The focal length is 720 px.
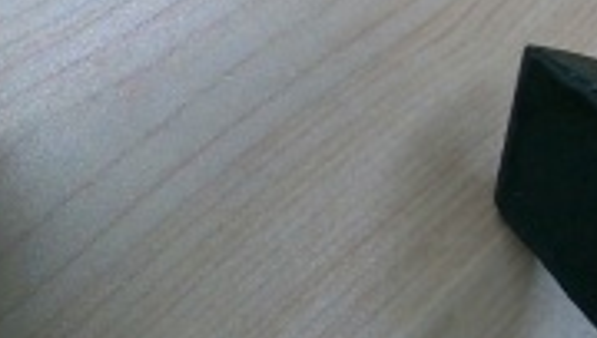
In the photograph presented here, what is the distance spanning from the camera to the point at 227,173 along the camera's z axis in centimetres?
10.4

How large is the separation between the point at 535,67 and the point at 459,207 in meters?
0.025

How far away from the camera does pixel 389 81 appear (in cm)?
11.3

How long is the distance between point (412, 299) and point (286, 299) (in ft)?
0.056

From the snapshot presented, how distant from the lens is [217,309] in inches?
3.83

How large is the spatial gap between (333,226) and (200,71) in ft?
0.100

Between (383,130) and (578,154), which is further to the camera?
(383,130)

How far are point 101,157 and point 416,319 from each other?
0.049m

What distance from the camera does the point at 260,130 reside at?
0.351ft

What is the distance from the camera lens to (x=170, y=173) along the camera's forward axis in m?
0.103

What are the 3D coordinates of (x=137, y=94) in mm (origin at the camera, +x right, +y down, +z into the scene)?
(-24, -11, 106)

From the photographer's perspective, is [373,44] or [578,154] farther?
[373,44]

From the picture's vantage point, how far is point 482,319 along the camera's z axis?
0.103 meters

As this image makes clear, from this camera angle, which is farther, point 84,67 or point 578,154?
point 84,67

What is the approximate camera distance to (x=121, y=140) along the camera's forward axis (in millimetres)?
103

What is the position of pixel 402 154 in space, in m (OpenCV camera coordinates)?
(0.015, -0.002, 0.110)

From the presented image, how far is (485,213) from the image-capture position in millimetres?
109

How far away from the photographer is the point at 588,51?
121mm

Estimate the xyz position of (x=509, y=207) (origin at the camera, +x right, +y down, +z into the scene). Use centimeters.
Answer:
(2.8, 0.5, 10.6)

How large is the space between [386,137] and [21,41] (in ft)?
0.189
